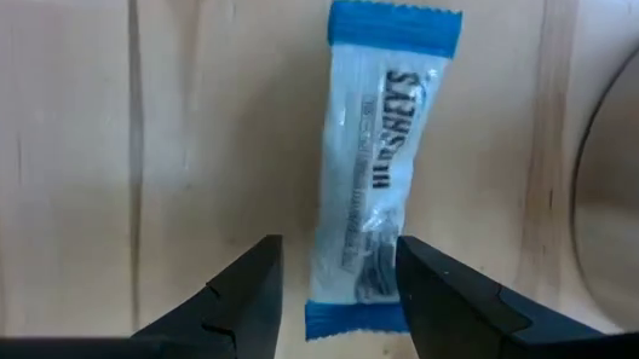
Where along the depth axis is pixel (132, 304), counting from the camera, in mm? No need to be exact. Reply in plain English.
Answer:
The distance between the lens and pixel (132, 304) is 110 millimeters.
Compute the depth of pixel (511, 233) in camera coordinates. Report lengths in mm. No need to be exact. Reply in plain English.
Answer:
In camera coordinates, pixel (511, 233) has a depth of 134 millimeters.
Looking at this photo, what's the depth of pixel (527, 314), in mm? No need to be exact. Reply in plain English.
Answer:
Pixel (527, 314) sits 64 millimeters from the camera.
What is the distance between the camera and pixel (3, 316), in mm? No need to be exact. Reply in plain English.
Answer:
The distance between the camera and pixel (3, 316) comes out to 103 millimeters.
Give me the direct distance from pixel (407, 358) to pixel (527, 314). Report lengths in mm. No need to be exact. Reply in plain English.
Answer:
In the real scene, pixel (407, 358) and pixel (527, 314) are separated by 78 millimeters, point to point.
Given pixel (407, 358) and pixel (56, 328), return the one farther from the camera. Reply in plain English.
Answer:
For pixel (407, 358) versus pixel (56, 328), the deeper object is pixel (407, 358).
How far away from the viewer does pixel (344, 148) sit, in mm? No need to be exact. Reply in plain English.
Answer:
The depth of pixel (344, 148) is 100 millimeters.
